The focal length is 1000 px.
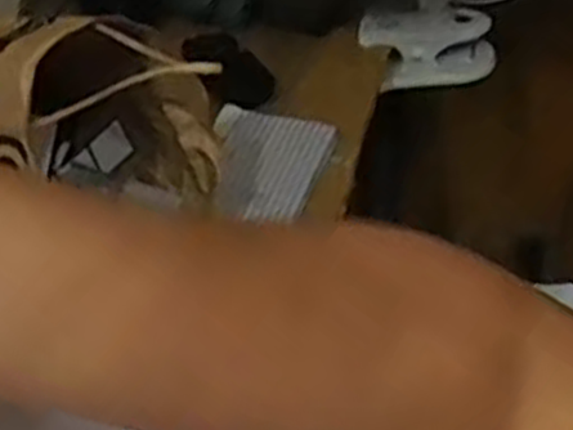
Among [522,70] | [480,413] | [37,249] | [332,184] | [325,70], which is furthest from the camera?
[522,70]

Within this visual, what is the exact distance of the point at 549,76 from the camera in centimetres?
120.4

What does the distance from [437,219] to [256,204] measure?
712mm

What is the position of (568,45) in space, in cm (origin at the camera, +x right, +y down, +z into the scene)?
(32.1, -19.2, 111.6)

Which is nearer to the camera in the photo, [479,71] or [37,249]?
[37,249]

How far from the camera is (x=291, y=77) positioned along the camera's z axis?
911 mm

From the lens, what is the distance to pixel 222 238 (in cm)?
25.7

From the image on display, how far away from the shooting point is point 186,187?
73.5cm

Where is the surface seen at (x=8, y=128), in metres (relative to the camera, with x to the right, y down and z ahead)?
(-0.156, -0.049, 0.569)

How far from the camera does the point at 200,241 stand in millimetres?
251

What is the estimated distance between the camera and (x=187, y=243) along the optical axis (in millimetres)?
248

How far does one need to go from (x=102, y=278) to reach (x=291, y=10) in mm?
863

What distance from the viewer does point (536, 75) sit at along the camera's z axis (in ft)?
3.950

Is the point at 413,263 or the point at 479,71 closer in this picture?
the point at 413,263

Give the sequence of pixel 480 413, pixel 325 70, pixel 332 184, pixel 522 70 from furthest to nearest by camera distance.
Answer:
pixel 522 70 → pixel 325 70 → pixel 332 184 → pixel 480 413

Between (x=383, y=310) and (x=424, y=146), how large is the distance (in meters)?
1.067

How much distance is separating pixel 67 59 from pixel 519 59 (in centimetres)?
64.6

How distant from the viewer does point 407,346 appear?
0.268m

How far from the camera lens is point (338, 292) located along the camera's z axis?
0.266m

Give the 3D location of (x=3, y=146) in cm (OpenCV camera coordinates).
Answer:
(-16.2, -4.0, 58.1)

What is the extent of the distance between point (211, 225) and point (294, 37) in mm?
735

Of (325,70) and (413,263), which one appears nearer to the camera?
(413,263)

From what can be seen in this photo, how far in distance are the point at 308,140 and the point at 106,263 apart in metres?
0.601
